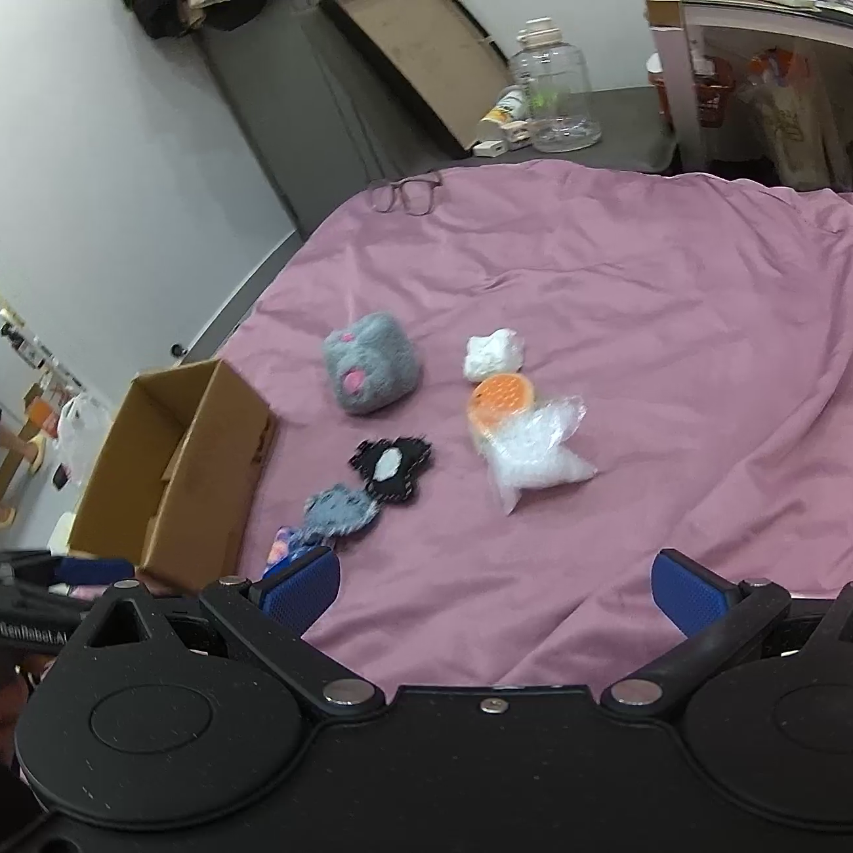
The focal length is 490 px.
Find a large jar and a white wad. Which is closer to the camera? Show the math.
Large jar: pixel (552, 99), depth ≈ 63.0 cm
White wad: pixel (493, 353), depth ≈ 38.1 cm
Compare the depths: 38.1 < 63.0
Answer: white wad
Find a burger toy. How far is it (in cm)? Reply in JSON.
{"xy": [501, 397], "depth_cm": 34.1}
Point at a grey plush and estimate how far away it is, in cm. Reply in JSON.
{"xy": [370, 371], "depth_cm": 37.4}
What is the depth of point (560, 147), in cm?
68.3
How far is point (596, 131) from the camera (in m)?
0.663
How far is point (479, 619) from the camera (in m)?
0.284
